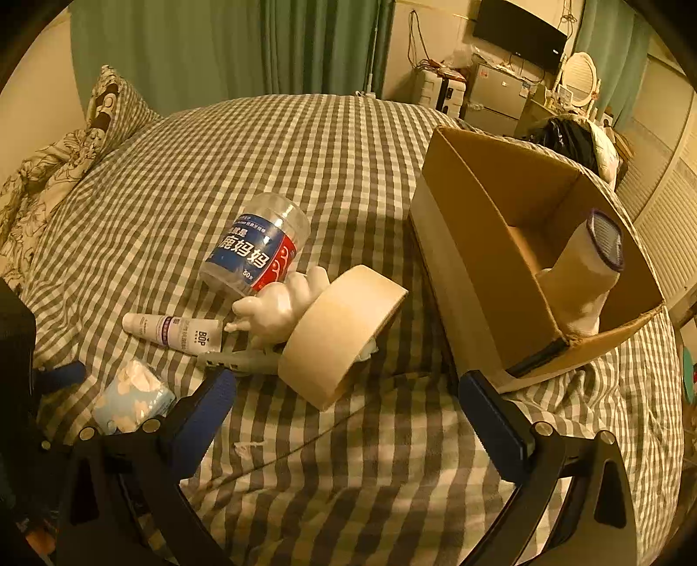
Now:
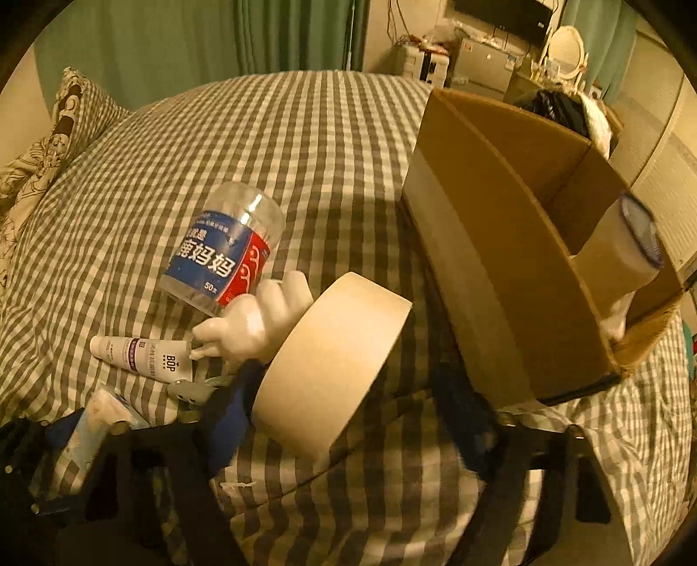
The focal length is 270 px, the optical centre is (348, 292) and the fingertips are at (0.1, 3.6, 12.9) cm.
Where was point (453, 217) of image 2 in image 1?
[446, 233]
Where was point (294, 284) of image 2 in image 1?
[317, 276]
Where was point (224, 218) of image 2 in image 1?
[262, 221]
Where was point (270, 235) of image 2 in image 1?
[297, 239]
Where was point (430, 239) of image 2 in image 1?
[427, 250]
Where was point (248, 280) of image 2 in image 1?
[278, 273]
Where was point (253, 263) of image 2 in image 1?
[283, 260]
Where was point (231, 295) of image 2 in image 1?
[263, 283]
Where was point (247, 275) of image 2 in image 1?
[277, 269]
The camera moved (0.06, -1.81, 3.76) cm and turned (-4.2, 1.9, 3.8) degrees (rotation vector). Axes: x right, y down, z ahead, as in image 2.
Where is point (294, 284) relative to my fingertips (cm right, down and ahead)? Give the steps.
Match in image 1: (317, 276)
Lens distortion: small
With the camera's turn undone = (317, 276) rotated by (4.2, -1.9, -3.8) degrees = (306, 258)
Parallax in y = 258 - 284 = -26 px
Pixels from centre = 258 - 292 = -34 px
Depth = (focal length * move down - pixels from centre * move ahead) / parallax = (270 * (-1.81) - (-34) * 3.76) / (-26) = (-488.7 - (-127.84)) / (-26) = -360.86 / (-26) = 13.9 cm
Right of the camera = (x - centre x) * depth / focal length = (294 - 348) * 13.9 / 270 = -2.8 cm
Down from the camera = (y - centre y) * depth / focal length = (284 - 292) * 13.9 / 270 = -0.4 cm
From the fingertips = (right, down, depth) - fingertips = (-2.8, -0.4, 13.9) - (0.1, 3.6, 12.9) = (-2.9, -4.0, 1.0) cm
Between the fingers? no
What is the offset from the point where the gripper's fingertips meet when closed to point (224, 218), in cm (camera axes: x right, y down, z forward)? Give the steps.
Match in image 1: (262, 221)
Lens distortion: too large to triangulate
Depth by eye ≈ 15.0 cm
Right of the camera ≈ -7.7 cm
Down from the camera ≈ -4.6 cm
From the fingertips = (right, down, depth) - fingertips = (-7.7, -4.6, 15.0) - (0.1, 3.6, 12.9) = (-7.8, -8.2, 2.1) cm
Between the fingers? no
